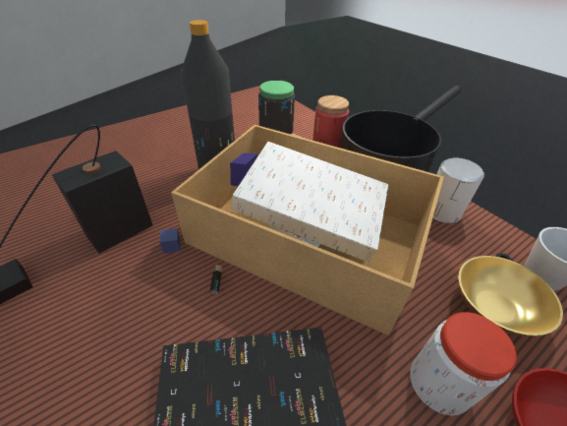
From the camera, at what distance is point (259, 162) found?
57.0 cm

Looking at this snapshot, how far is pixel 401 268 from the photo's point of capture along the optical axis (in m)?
0.57

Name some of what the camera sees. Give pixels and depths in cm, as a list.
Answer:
- bowl [509, 296]: 52.9 cm
- book [313, 201]: 53.1 cm
- battery [215, 279]: 52.3 cm
- block [241, 167]: 55.8 cm

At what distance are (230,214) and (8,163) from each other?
2.171 ft

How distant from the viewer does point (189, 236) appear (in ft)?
1.90

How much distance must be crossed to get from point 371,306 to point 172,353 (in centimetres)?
27.8

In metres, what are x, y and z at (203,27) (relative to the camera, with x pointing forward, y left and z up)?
(0.547, 0.133, 0.310)

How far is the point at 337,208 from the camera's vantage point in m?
0.53

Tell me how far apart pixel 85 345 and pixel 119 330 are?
0.150 ft

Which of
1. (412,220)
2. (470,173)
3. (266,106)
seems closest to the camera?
(470,173)

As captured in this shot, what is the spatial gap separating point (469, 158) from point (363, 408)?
2.57 meters

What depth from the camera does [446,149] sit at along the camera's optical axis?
8.574 feet

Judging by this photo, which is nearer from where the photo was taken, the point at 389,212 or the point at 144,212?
the point at 144,212

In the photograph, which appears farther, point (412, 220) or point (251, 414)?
point (412, 220)

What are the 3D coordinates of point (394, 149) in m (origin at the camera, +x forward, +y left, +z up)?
(0.813, -0.273, 0.157)

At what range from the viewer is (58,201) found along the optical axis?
0.68 meters

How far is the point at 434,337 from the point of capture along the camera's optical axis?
371 mm

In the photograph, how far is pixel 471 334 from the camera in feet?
1.16
